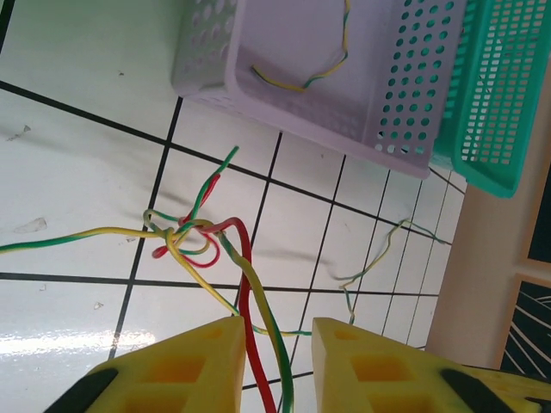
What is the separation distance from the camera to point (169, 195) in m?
0.246

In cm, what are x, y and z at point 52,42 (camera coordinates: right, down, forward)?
(-12.1, -9.1, 18.4)

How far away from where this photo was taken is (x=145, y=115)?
0.736 ft

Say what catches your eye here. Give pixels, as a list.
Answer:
- cables [185, 231]

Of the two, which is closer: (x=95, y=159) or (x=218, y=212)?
(x=95, y=159)

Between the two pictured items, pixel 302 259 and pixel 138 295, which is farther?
pixel 302 259

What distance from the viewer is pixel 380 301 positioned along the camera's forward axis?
48.9 cm

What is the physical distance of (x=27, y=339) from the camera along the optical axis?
20.0 centimetres

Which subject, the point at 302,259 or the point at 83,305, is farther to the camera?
the point at 302,259

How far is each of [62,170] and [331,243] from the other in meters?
0.274

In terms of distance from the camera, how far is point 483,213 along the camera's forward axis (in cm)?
66.7

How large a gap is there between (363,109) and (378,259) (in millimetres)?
203

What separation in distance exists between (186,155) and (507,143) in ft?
1.564

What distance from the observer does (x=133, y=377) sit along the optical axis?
62mm

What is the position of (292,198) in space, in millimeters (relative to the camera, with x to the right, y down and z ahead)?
(18, -10, 331)

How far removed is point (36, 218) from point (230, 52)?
14.4 cm

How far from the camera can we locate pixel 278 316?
1.136 feet

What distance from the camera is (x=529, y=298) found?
59.7cm
